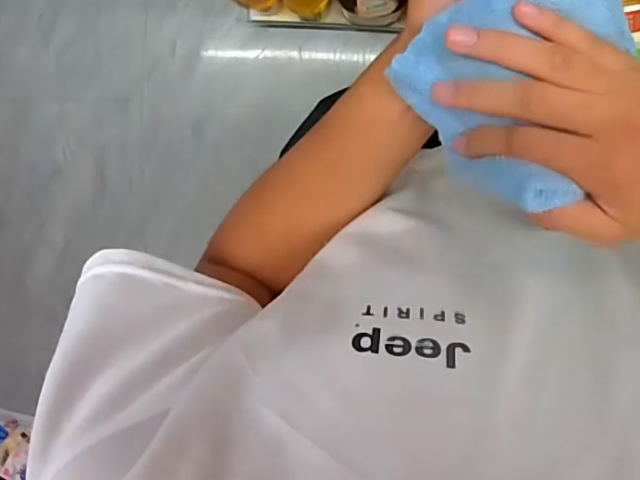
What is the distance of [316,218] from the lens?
371 mm

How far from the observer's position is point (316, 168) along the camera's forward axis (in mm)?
365

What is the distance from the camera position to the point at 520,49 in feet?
0.818

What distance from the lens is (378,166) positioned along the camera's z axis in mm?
353

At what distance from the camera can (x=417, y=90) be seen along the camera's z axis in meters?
0.297

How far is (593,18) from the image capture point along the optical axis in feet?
0.814

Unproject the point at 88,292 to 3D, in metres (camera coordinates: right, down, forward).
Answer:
(-0.129, 0.030, 0.295)

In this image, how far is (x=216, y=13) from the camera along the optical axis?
145.5 centimetres

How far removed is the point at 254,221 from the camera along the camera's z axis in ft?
1.285

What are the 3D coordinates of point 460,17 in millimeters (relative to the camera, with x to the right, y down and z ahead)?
(68, -110, 260)

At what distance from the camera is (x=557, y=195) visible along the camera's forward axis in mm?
251
